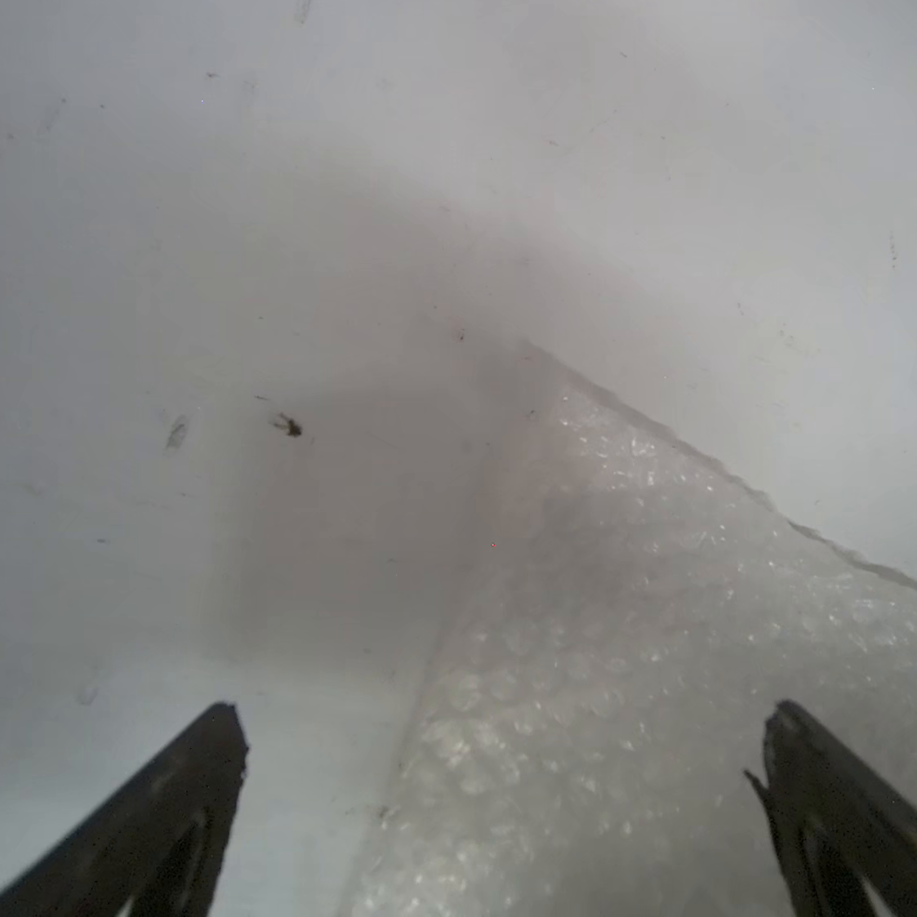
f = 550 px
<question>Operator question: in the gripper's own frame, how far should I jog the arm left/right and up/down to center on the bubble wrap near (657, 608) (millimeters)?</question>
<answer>45 millimeters to the right, then 27 millimeters down</answer>
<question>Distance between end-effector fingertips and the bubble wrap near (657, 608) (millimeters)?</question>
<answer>about 75 millimeters</answer>
